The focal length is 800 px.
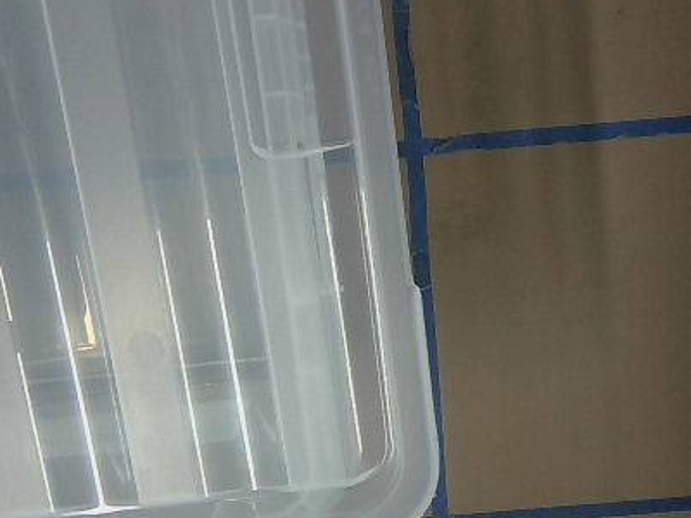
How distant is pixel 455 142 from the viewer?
472 mm

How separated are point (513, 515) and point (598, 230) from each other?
19.0cm

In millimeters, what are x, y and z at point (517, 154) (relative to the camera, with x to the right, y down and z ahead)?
(101, -61, 470)

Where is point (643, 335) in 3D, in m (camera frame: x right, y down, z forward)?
(0.183, 0.047, 0.479)

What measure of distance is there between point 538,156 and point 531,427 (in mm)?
168

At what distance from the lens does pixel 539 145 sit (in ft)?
1.54

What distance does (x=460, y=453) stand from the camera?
19.57 inches

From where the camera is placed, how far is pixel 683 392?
482 mm

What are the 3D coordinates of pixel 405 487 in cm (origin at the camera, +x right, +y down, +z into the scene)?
(2.3, 9.1, 31.2)

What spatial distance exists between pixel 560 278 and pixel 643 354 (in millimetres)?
72

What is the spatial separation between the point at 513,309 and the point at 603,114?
0.13 metres

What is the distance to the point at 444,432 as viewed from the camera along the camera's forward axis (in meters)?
0.50

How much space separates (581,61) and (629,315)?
0.504ft

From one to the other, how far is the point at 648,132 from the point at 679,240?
68mm

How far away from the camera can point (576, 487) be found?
49.6 cm

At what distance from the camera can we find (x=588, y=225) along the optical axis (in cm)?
47.3

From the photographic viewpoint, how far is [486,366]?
1.605 feet

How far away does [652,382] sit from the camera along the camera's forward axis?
19.00 inches
